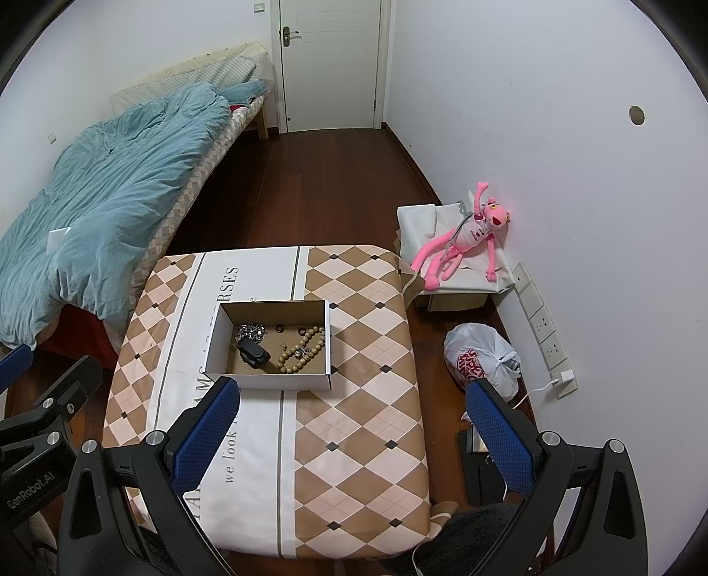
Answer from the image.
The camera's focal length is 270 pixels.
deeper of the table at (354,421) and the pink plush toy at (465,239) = The pink plush toy
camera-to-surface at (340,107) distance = 197.3 centimeters
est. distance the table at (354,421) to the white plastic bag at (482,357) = 51.2 centimeters
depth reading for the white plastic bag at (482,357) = 71.8 centimeters
